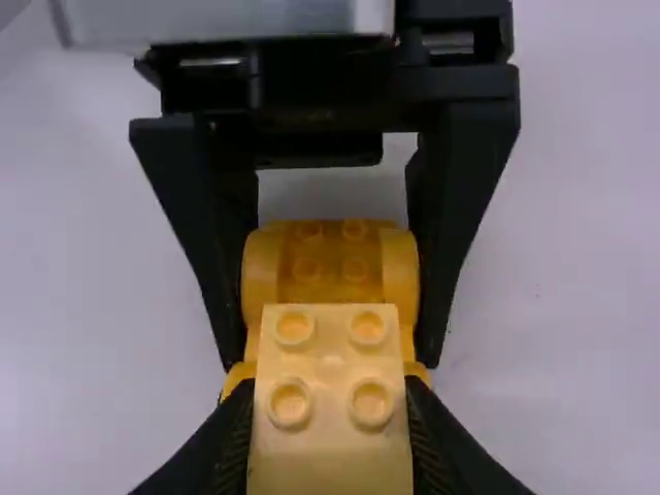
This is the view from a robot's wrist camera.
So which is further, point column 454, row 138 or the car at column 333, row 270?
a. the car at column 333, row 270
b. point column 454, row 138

a. the car at column 333, row 270

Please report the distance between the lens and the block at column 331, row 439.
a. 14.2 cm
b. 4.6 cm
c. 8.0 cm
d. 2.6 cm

c. 8.0 cm

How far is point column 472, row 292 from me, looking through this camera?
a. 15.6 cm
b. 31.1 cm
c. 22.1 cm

a. 15.6 cm

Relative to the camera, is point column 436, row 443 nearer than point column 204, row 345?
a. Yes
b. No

a. Yes

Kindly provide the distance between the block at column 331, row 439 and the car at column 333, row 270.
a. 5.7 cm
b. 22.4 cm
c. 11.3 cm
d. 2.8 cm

a. 5.7 cm

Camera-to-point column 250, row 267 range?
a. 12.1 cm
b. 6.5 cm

a. 12.1 cm

